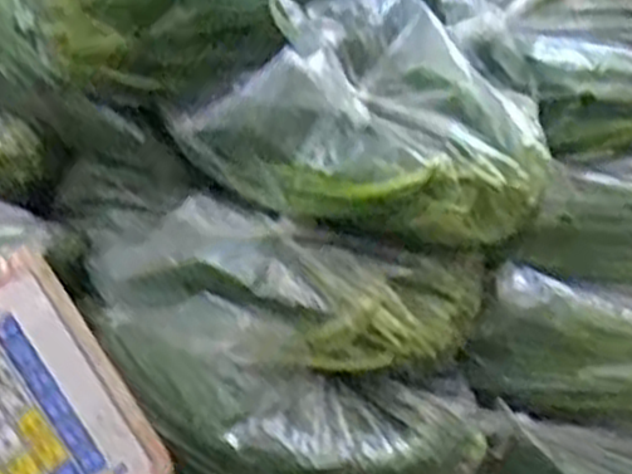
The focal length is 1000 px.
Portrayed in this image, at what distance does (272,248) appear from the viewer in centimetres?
85.8

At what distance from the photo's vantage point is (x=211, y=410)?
0.802m

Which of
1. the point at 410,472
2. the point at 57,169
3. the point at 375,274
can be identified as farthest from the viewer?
the point at 57,169

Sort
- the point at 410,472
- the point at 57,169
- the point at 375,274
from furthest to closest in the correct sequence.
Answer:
the point at 57,169, the point at 375,274, the point at 410,472

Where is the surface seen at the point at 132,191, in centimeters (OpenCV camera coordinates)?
(-17.8, -4.4, 98.3)

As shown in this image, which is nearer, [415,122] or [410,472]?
[410,472]

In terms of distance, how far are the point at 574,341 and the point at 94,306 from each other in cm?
45.0

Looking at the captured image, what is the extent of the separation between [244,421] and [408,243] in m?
0.212

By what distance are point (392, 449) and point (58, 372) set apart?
1.065 feet

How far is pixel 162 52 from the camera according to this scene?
3.083 feet

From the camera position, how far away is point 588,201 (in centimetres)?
95.3

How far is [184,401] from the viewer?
0.829m

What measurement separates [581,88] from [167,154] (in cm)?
40.6

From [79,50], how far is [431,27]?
1.080 ft

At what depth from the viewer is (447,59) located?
912mm

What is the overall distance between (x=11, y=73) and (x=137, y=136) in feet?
0.529

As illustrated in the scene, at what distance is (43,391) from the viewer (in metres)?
0.524

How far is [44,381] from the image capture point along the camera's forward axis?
0.526 m

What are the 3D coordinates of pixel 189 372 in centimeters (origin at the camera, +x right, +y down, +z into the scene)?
(-10.4, 11.1, 82.5)

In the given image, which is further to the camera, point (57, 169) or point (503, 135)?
point (57, 169)

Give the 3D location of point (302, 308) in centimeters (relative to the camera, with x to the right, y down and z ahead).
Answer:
(-1.1, 5.9, 82.0)

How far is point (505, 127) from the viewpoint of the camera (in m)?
0.875
